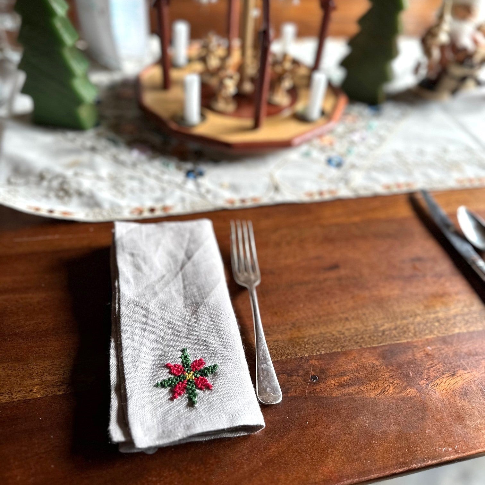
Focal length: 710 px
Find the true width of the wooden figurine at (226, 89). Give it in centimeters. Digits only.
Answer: 2.7
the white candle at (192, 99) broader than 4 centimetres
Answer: No.
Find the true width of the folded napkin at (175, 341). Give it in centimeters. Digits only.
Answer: 12.0
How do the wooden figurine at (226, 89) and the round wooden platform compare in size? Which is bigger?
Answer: round wooden platform
